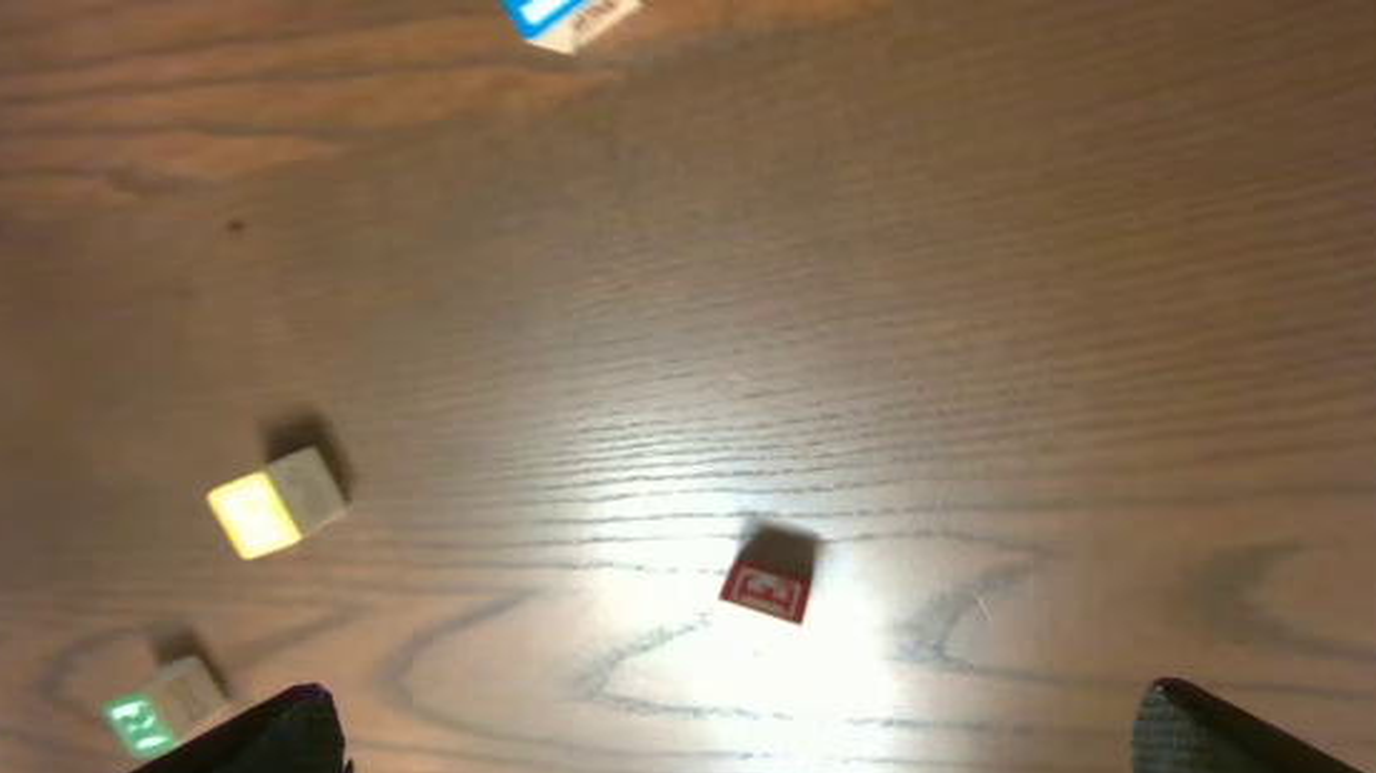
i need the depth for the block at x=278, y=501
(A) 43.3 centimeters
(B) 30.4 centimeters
B
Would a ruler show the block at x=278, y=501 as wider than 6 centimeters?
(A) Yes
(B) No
B
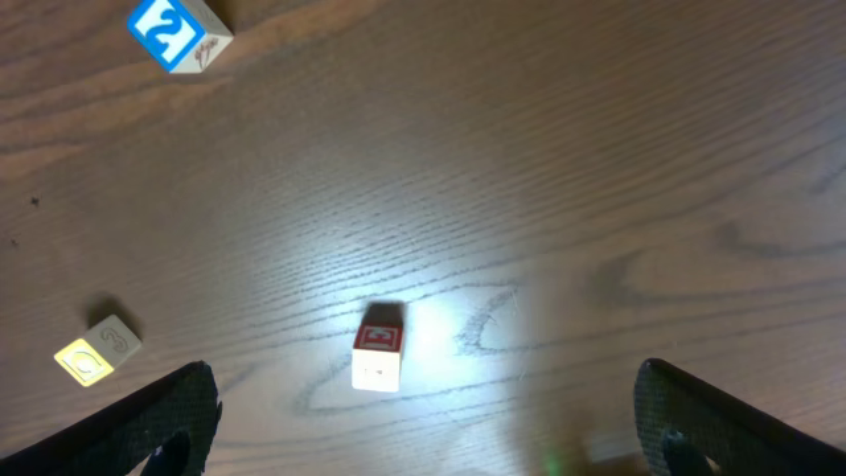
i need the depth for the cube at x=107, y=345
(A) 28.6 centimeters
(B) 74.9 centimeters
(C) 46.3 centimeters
A
